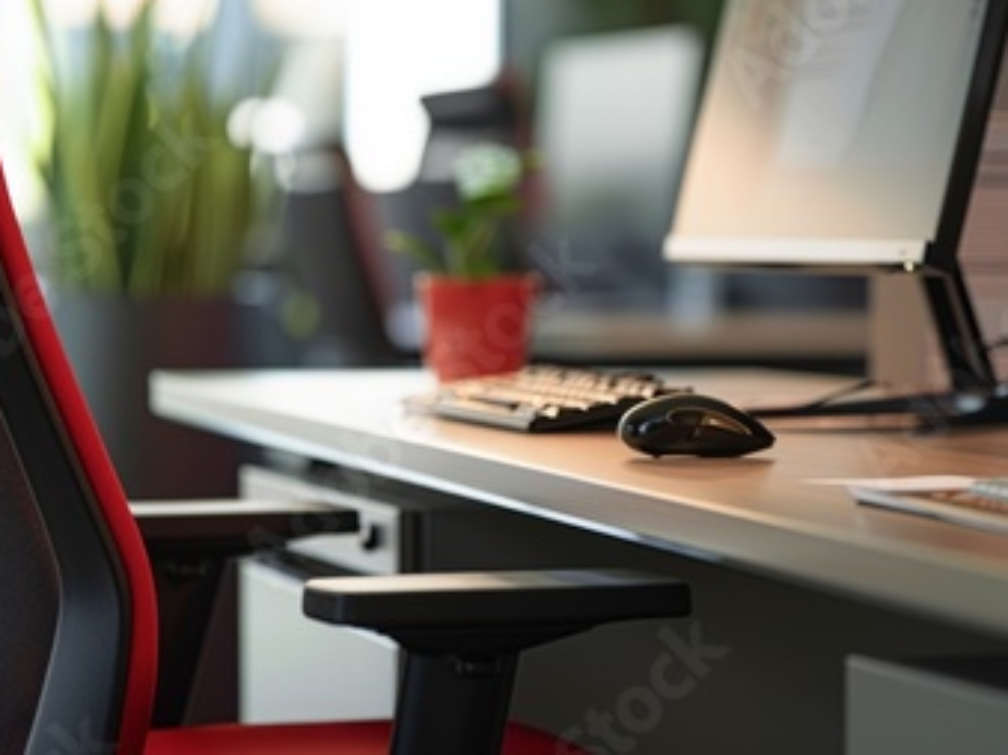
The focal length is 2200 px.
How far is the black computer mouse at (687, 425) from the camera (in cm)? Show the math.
Opposite edges: (617, 432), (774, 436)
Actual size ≈ 11.4 cm
Size in the image = √((774 − 617)² + (436 − 432)²) = 157 px
Distance from the camera = focal length × actual size / size in the image = 2200 × 11.4 / 157 = 159.7 cm
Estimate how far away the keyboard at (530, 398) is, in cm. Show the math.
Opposite edges: (426, 392), (690, 390)
Actual size ≈ 23.0 cm
Size in the image = √((690 − 426)² + (392 − 390)²) = 264 px
Distance from the camera = focal length × actual size / size in the image = 2200 × 23.0 / 264 = 191.7 cm
